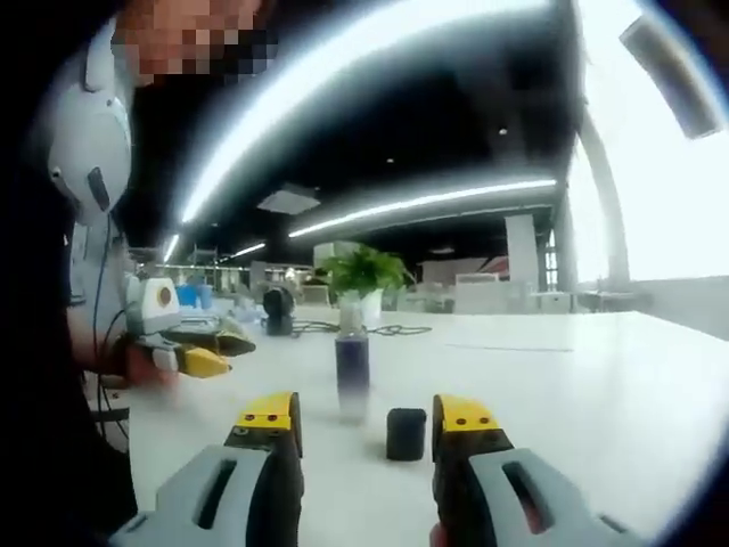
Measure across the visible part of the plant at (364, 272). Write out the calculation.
True size ≈ 19.2 cm
Edge pixels: (358, 247), (370, 292)
Size in the image = √((370 − 358)² + (292 − 247)²) = 47 px
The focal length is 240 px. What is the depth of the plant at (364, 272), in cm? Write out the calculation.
Distance = focal length × true size ÷ size in the image = 240 × 19.2 ÷ 47 = 98.0 cm
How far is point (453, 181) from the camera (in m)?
3.542
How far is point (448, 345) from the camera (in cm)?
53.7
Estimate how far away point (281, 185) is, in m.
3.493
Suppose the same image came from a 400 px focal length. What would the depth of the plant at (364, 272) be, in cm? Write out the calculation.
Distance = focal length × true size ÷ size in the image = 400 × 19.2 ÷ 47 = 163.4 cm
